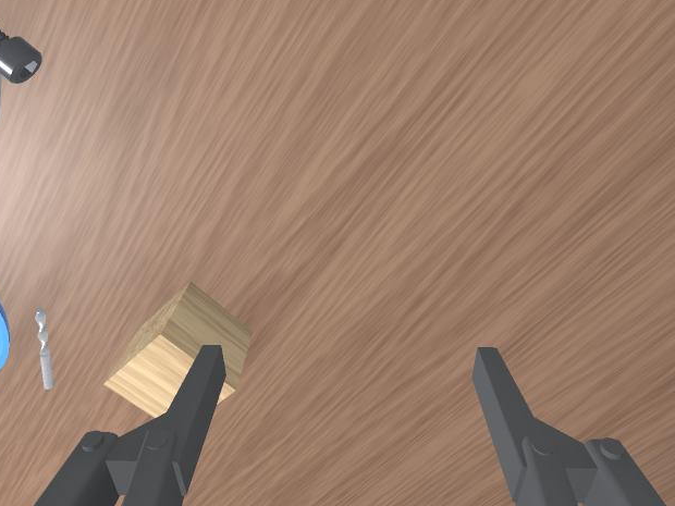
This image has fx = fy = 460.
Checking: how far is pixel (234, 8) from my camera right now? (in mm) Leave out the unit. 167
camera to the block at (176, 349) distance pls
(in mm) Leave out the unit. 190
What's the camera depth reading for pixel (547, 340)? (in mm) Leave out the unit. 236
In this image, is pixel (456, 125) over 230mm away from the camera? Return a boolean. False
